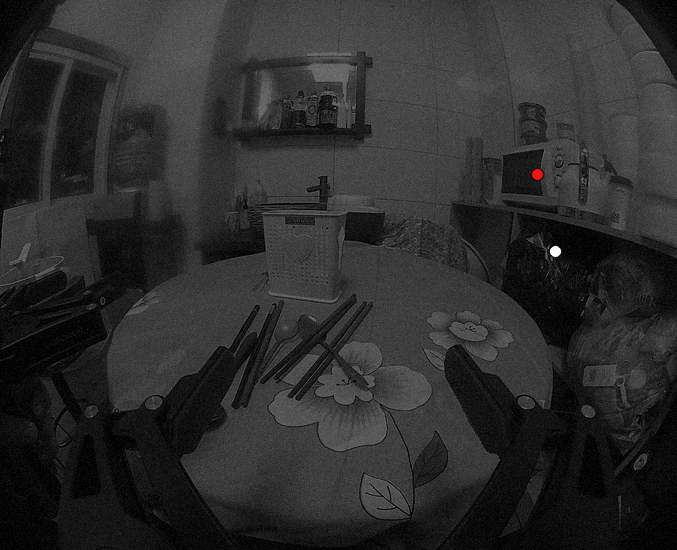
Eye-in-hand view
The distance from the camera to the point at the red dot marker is 28.1 inches.
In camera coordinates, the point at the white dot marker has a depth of 23.8 inches.
